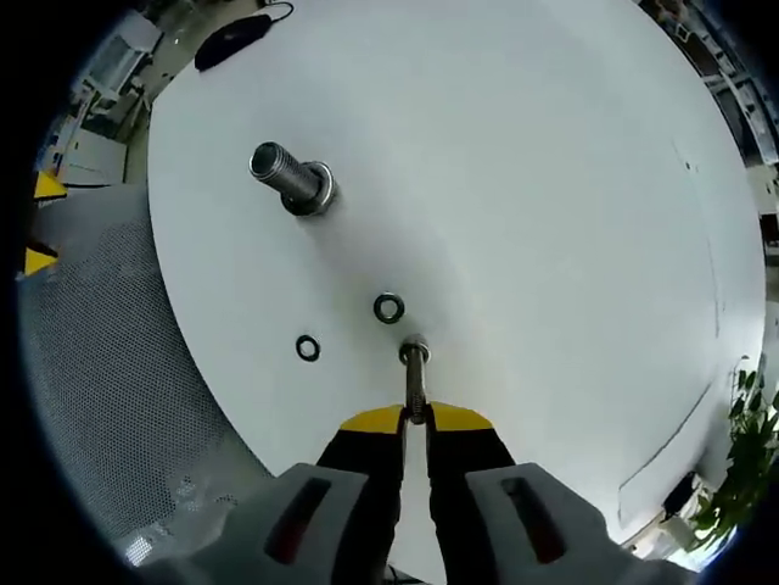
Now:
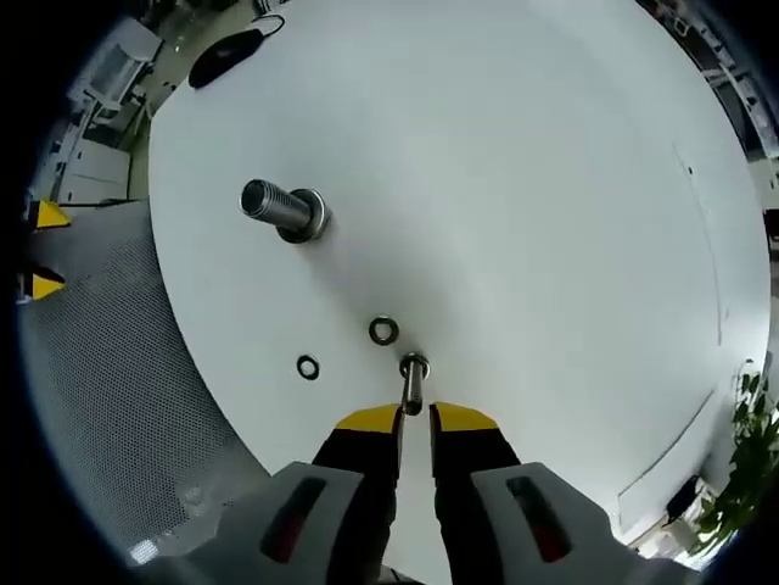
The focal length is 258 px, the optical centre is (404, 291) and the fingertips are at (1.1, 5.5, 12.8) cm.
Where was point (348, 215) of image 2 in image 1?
[355, 190]
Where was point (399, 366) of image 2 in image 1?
[399, 352]
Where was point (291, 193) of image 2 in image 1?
[301, 163]
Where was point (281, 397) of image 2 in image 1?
[279, 382]
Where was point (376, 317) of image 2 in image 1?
[381, 294]
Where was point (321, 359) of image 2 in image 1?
[321, 340]
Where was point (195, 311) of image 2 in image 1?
[191, 290]
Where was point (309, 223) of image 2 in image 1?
[316, 195]
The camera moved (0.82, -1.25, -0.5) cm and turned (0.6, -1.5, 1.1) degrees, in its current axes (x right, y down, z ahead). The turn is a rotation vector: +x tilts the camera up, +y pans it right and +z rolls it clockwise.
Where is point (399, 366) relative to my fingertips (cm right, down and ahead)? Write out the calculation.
In image 1: (399, 352)
Lens distortion: too large to triangulate
Depth ≈ 16.8 cm
Right of the camera = (x − centre x) × depth / focal length = (399 − 404) × 16.8 / 258 = -0.3 cm
Down from the camera = (y − centre y) × depth / focal length = (366 − 291) × 16.8 / 258 = 4.9 cm
Offset = (right, down, depth) − fingertips = (-0.3, 4.9, 16.8) − (1.1, 5.5, 12.8) = (-1.4, -0.6, 4.0) cm
Between the fingers? no
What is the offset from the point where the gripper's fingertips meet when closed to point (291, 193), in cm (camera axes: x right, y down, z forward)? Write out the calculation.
In image 1: (301, 163)
Lens distortion: too large to triangulate
Depth ≈ 14.7 cm
Right of the camera ≈ -7.3 cm
Down from the camera ≈ -6.4 cm
Offset = (right, down, depth) − fingertips = (-7.3, -6.4, 14.7) − (1.1, 5.5, 12.8) = (-8.4, -11.9, 1.9) cm
Between the fingers? no
